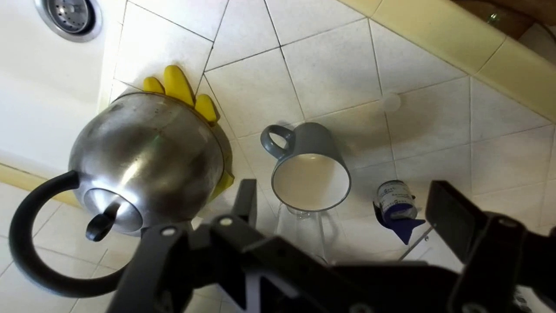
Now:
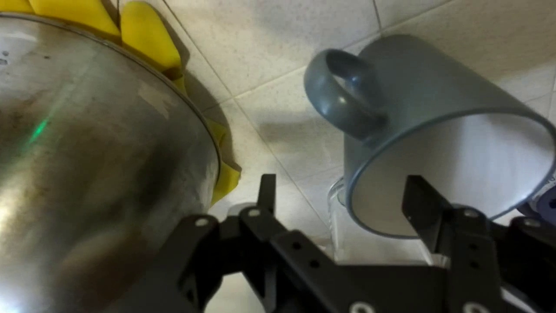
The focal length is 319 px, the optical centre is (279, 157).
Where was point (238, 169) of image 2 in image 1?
[232, 177]
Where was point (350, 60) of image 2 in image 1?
[284, 129]
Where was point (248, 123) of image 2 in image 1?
[241, 152]
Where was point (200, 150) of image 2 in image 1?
[216, 158]
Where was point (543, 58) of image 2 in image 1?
[382, 143]
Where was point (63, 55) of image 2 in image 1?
[174, 112]
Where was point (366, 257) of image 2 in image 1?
[288, 227]
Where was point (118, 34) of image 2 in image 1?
[193, 105]
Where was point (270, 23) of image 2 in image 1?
[256, 109]
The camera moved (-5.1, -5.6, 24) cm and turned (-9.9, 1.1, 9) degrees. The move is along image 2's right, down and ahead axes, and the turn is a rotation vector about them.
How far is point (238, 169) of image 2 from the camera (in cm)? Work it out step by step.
Match in image 1: (232, 177)
Lens distortion: small
Without the rotation = (232, 177) rotated by (9.9, -1.1, -9) degrees = (225, 130)
Shift in y = 130 - 169 = -39 px
Pixels from centre = 130 - 157 = -27 px
Depth = (focal length * move down - pixels from centre * move ahead) / shift = (319 * (-5.6) - (-27) * 24) / (-39) = (-1786.4 - (-648)) / (-39) = -1138.4 / (-39) = 29.2 cm
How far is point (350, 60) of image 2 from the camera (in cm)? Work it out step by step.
Match in image 1: (284, 129)
Lens distortion: small
Without the rotation = (284, 129) rotated by (9.9, -1.1, -9) degrees = (269, 72)
Shift in x = 269 - 350 = -81 px
Pixels from centre = 269 - 279 = -10 px
Depth = (focal length * move right - pixels from centre * move ahead) / shift = (319 * (-5.1) - (-10) * 24) / (-81) = (-1626.9 - (-240)) / (-81) = -1386.9 / (-81) = 17.1 cm
